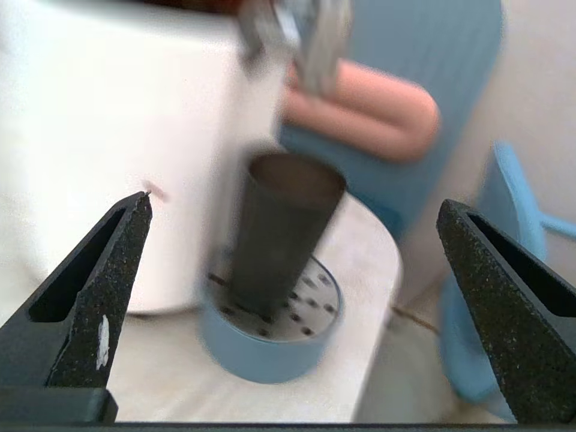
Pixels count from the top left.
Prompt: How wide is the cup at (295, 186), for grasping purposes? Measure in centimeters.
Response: 6.1 cm

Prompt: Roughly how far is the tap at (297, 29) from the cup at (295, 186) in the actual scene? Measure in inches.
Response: 4.8 in

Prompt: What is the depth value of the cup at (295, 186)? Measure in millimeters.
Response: 327 mm

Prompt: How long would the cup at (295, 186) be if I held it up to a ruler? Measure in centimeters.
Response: 13.6 cm

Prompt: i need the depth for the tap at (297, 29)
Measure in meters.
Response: 0.249 m

